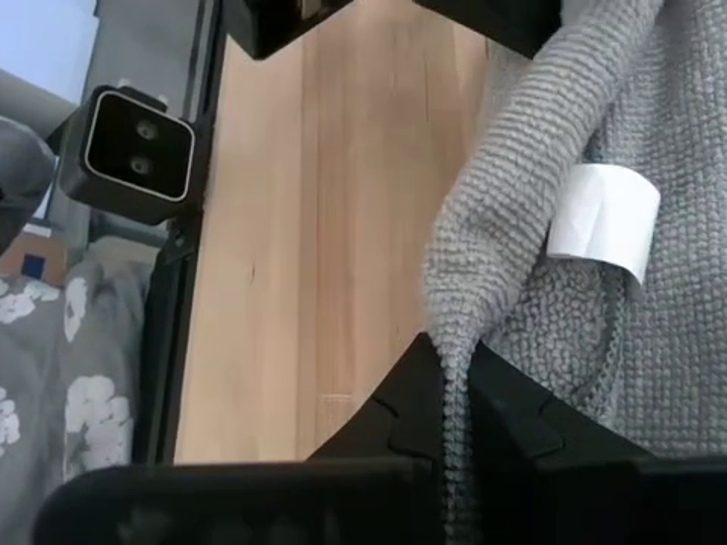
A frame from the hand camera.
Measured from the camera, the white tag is 9.8 centimeters away.
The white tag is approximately 1.9 centimeters in width.
